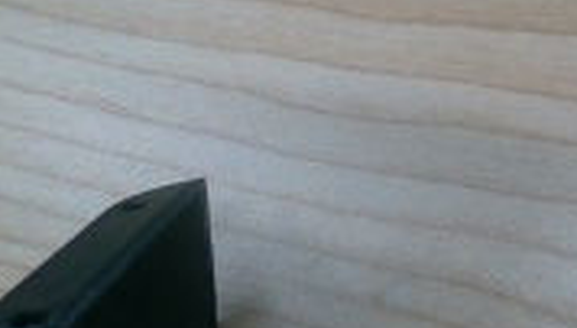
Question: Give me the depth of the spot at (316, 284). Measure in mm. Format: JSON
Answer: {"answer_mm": 104}

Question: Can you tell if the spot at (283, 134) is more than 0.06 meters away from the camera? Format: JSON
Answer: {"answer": true}

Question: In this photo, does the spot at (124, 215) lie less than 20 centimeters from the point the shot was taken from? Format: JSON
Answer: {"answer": true}

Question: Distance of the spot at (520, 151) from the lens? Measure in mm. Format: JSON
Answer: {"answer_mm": 109}

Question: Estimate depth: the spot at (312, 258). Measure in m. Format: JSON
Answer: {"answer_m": 0.107}

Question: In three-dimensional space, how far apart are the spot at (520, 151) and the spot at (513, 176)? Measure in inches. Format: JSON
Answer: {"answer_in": 0.2}

